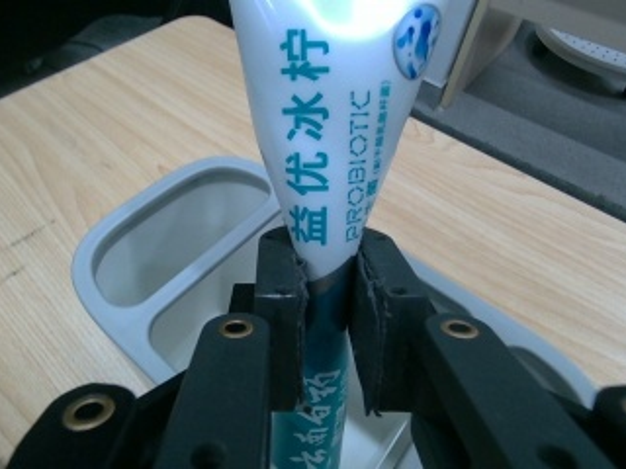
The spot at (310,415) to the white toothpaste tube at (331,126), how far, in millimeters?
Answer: approx. 65 mm
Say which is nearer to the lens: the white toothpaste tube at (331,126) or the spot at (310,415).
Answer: the white toothpaste tube at (331,126)
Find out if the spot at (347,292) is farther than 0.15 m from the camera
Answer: no
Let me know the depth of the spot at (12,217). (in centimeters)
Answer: approx. 26.6 cm
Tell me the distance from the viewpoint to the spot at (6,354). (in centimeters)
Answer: approx. 21.4 cm
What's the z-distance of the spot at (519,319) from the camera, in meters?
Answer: approx. 0.259 m
